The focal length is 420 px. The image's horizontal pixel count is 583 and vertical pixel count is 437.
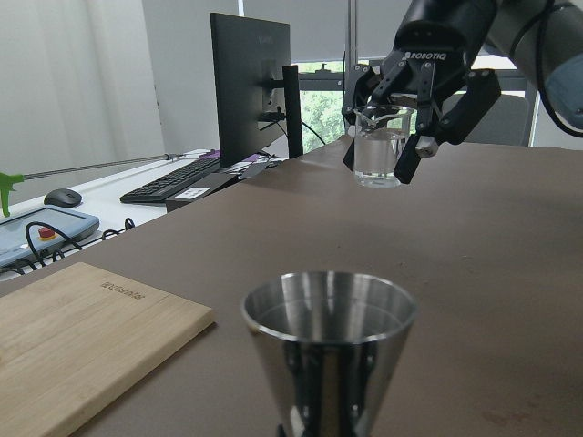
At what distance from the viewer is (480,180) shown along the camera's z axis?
87.7cm

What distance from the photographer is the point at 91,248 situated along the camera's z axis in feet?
2.127

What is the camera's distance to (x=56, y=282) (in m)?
0.518

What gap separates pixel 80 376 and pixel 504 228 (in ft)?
1.957

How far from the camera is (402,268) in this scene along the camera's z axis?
54.7 cm

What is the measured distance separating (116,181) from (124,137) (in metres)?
1.221

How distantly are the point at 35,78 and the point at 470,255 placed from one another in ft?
8.530

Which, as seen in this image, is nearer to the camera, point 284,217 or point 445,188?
point 284,217

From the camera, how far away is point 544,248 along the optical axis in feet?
1.903

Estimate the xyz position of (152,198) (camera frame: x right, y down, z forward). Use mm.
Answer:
(-368, -58, 1118)

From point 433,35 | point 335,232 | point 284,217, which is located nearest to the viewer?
point 433,35

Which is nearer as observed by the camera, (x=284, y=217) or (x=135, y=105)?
(x=284, y=217)

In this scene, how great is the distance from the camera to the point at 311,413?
0.735ft

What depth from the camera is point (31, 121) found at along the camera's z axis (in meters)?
2.377

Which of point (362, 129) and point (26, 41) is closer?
point (362, 129)

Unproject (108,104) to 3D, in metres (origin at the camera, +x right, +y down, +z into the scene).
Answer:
(-1.052, -0.671, 2.433)

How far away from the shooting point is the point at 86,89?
2.373 meters

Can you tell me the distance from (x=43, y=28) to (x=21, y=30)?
0.118m

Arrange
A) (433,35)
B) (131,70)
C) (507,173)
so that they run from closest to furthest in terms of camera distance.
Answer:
(433,35) < (507,173) < (131,70)

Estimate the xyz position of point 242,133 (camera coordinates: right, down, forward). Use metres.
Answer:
(-0.116, -0.207, 1.000)

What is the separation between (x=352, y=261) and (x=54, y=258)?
605 millimetres

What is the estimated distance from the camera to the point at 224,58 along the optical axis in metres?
0.884

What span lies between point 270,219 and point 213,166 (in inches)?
28.38
